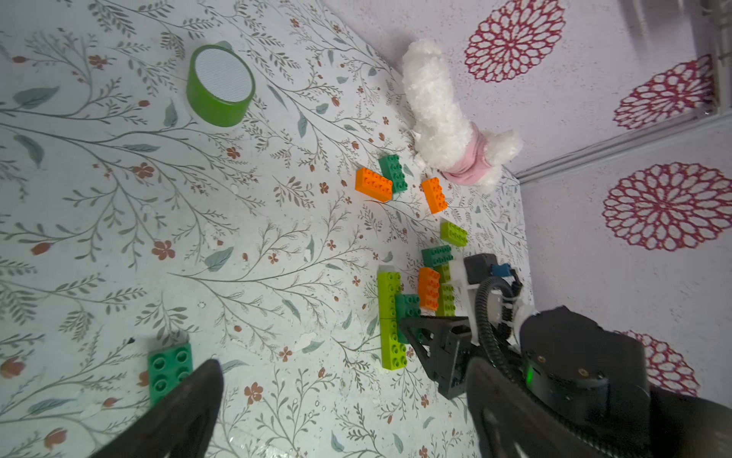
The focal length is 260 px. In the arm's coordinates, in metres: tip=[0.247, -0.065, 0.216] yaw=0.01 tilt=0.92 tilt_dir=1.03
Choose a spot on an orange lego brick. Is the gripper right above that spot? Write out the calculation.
Orange lego brick: at (372, 183)
Where the gripper would land: (229, 328)
Offset right in the image ≈ 0.183 m
Offset up in the image ≈ 0.193 m
Image right, in the arm's axes = (cos(yaw), sin(yaw)) = (cos(0.01), sin(0.01)) = (1.000, 0.010)
Image up, in the arm's axes = (-sin(yaw), cos(yaw)) = (-0.010, 1.000)
Move = offset right × image right + offset up × image up = 0.183 × (1.000, 0.010) + 0.193 × (-0.010, 1.000) = (0.181, 0.195) m
New position = tip + move = (0.247, -0.065) + (0.181, 0.195) = (0.428, 0.130) m
Length of the move = √(0.181² + 0.195²) = 0.266 m
Lined up (within 0.02 m)? 0.266 ≥ 0.02, so no
